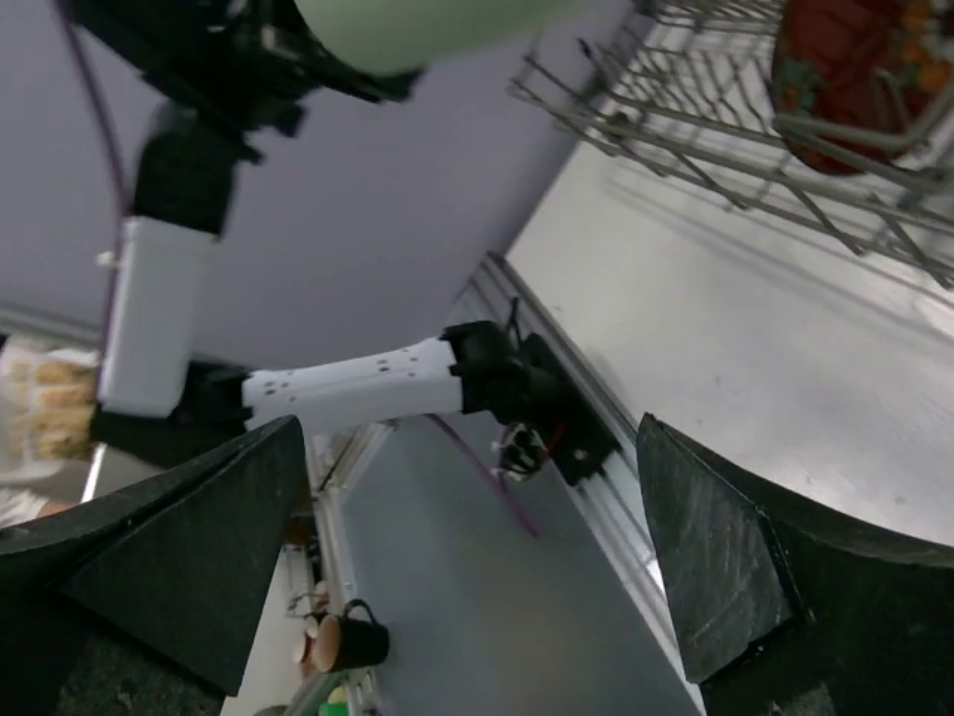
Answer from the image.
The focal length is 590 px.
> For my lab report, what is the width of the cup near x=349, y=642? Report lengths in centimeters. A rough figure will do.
About 9 centimeters, judging by the image.
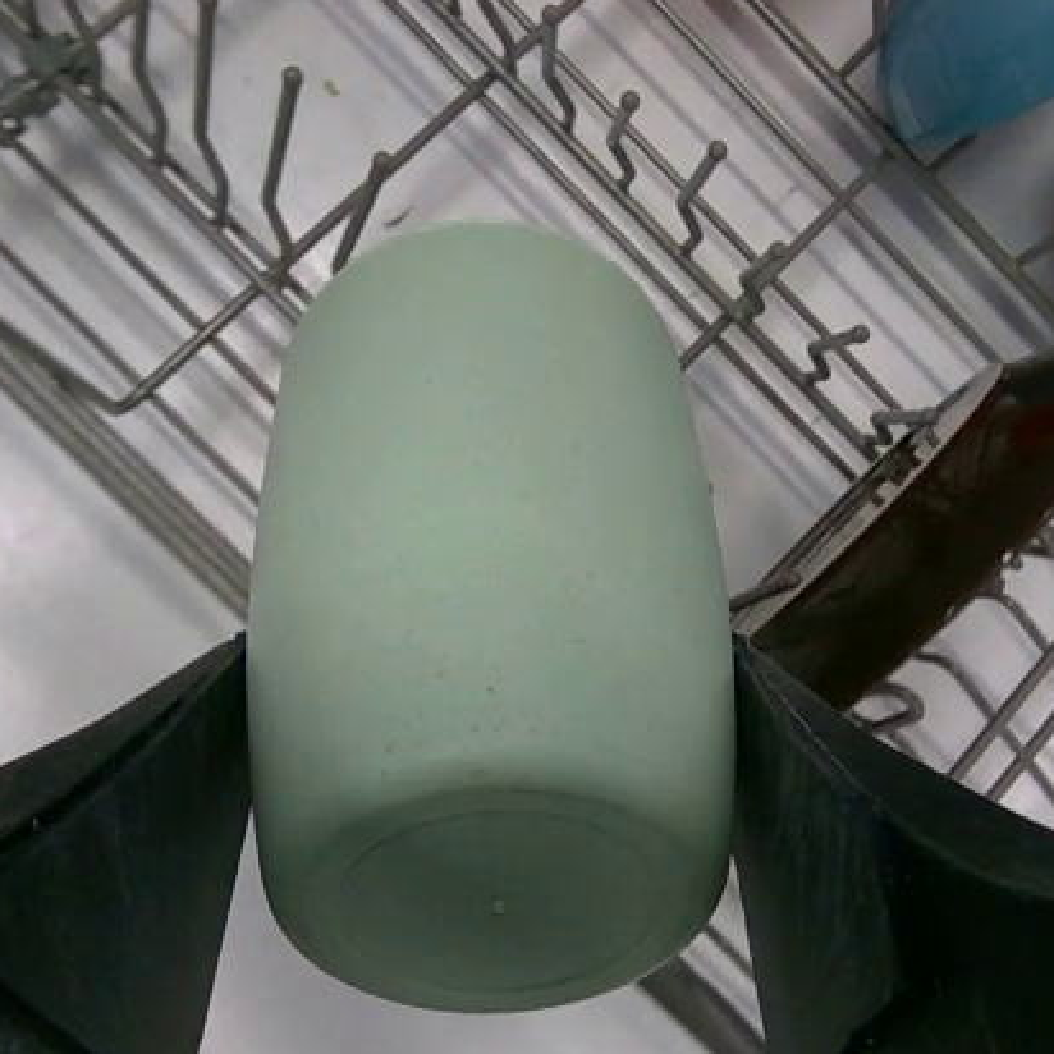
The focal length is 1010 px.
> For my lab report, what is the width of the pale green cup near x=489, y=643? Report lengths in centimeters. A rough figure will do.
About 6 centimeters, judging by the image.
